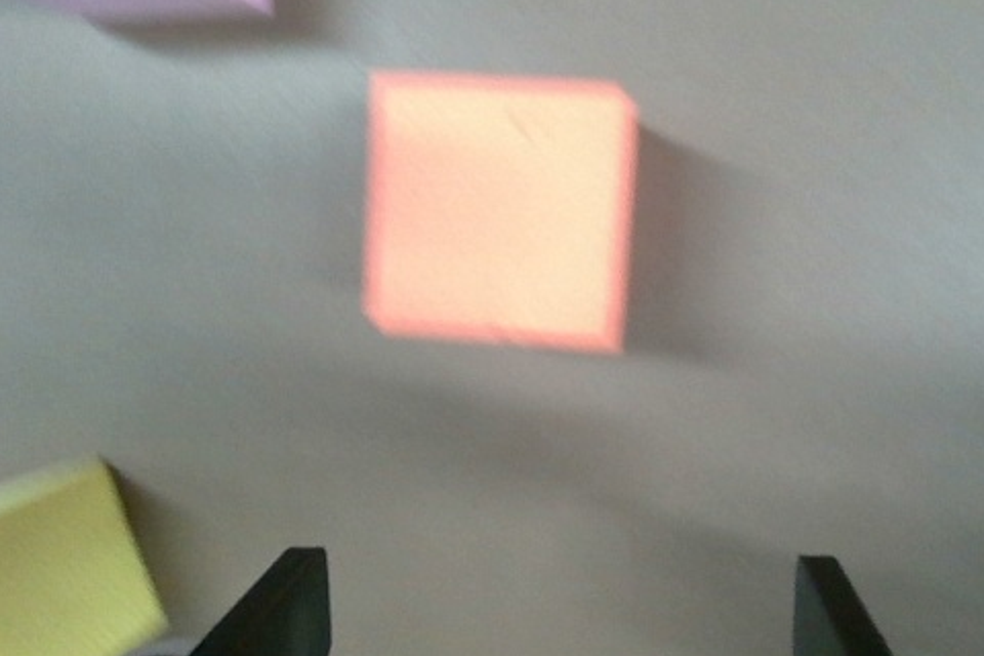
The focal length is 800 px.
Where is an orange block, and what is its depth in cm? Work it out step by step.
Location: (499, 206)
Opposite edges: (494, 342), (505, 78)
Size in the image = √((505 − 494)² + (342 − 78)²) = 264 px
Physical size ≈ 6.2 cm
Distance = focal length × physical size ÷ size in the image = 800 × 6.2 ÷ 264 = 18.8 cm
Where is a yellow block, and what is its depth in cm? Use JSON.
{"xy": [54, 593], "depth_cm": 23.3}
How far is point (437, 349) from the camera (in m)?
0.255
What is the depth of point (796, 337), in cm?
24.8
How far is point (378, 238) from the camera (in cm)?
18.8
